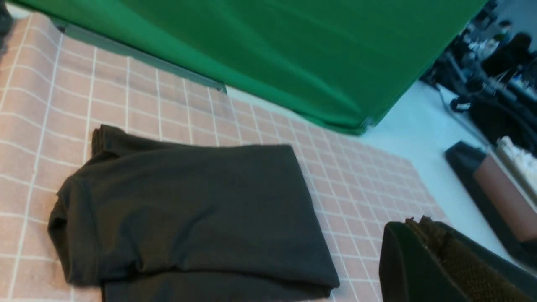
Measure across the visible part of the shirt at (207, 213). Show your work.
Real span ≈ 34.5 cm
Endpoints: (50, 213), (315, 213)
Span in pixels = 315 − 50 = 265 px
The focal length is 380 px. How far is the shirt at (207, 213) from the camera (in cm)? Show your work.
Distance = focal length × real span / span in pixels = 380 × 34.5 / 265 = 49.5 cm
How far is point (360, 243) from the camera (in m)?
0.65
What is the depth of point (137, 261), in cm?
38.2
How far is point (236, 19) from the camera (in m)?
0.63
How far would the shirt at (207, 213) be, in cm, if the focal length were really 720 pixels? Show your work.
Distance = focal length × real span / span in pixels = 720 × 34.5 / 265 = 93.7 cm
